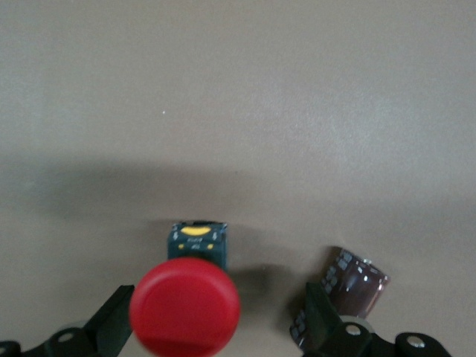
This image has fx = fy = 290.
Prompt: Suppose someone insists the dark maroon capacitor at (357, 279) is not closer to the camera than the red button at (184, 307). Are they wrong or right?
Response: right

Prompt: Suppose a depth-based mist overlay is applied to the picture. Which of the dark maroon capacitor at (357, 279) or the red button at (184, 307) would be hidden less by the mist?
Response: the red button

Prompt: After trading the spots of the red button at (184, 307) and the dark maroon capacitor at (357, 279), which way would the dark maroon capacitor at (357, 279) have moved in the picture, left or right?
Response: left

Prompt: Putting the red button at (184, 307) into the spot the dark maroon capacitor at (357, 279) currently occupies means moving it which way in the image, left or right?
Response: right

